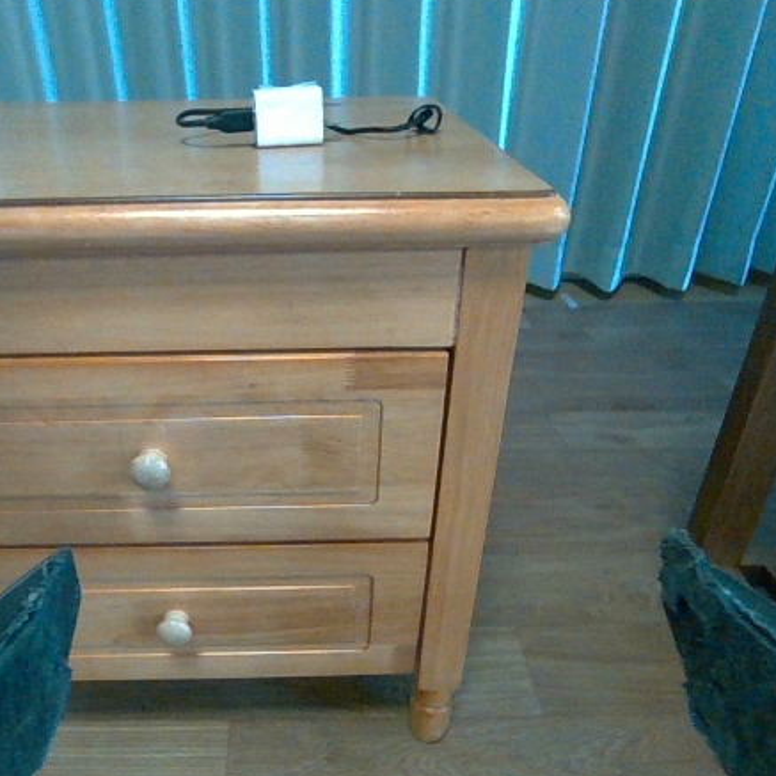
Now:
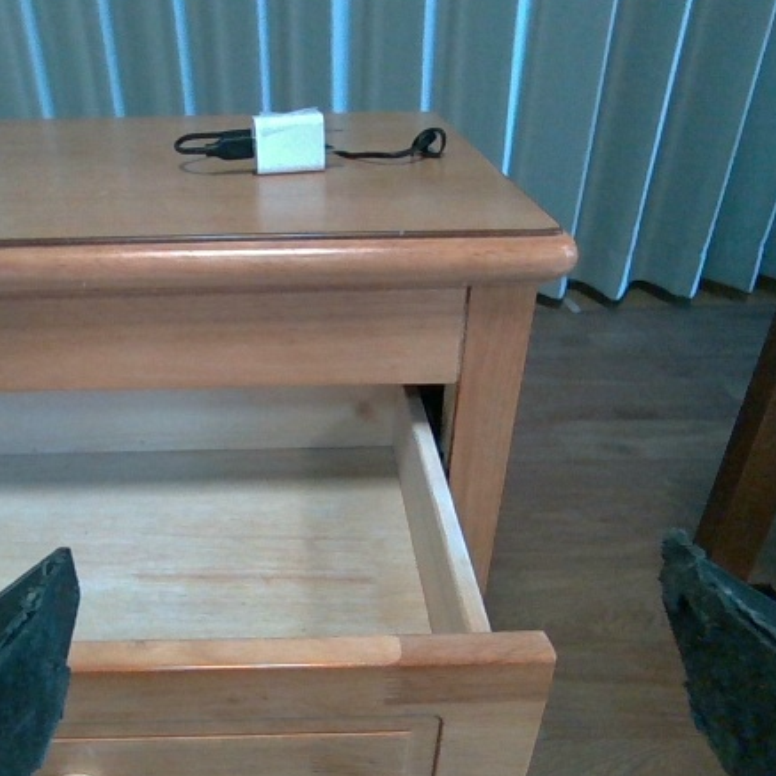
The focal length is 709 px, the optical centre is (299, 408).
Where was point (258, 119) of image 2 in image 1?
[258, 92]
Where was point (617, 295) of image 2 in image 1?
[610, 287]
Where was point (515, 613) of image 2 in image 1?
[512, 595]
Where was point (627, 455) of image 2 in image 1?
[623, 444]
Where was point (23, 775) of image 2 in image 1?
on the gripper
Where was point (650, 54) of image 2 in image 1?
[645, 50]
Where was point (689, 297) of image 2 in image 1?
[682, 290]
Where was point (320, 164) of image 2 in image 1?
[319, 138]
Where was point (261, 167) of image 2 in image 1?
[261, 140]
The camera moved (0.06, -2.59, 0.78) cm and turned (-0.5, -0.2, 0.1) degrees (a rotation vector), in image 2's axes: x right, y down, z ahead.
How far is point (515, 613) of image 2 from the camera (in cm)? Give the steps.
Same point in image 1: (512, 595)
Lens distortion: small
With the camera's turn undone = (512, 595) rotated by (0.5, 0.2, -0.1) degrees = (515, 588)
Shift in y = 588 - 613 = -25 px
Pixels from centre = 588 - 408 = 180 px
Depth = (focal length * move down - pixels from centre * move ahead) / shift = (709 * (-2.59) - 180 * 0.78) / (-25) = (-1836.31 - 140.4) / (-25) = -1976.71 / (-25) = 79.1 cm
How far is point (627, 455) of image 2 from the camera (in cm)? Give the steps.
Same point in image 1: (623, 444)
Lens distortion: small
With the camera's turn undone = (623, 444) rotated by (0.5, 0.2, -0.1) degrees = (626, 437)
Shift in y = 437 - 455 = -18 px
Pixels from centre = 437 - 408 = 29 px
Depth = (focal length * move down - pixels from centre * move ahead) / shift = (709 * (-2.59) - 29 * 0.78) / (-18) = (-1836.31 - 22.62) / (-18) = -1858.93 / (-18) = 103.3 cm
